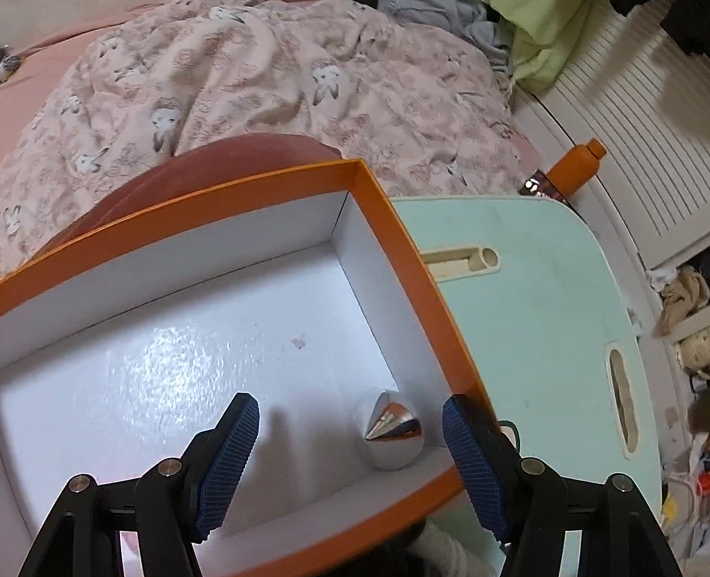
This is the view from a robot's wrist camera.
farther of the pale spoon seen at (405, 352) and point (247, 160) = Not in frame
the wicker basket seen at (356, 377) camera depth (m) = Not in the image
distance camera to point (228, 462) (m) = 0.077
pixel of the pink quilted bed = (241, 92)
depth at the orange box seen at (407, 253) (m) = 0.131
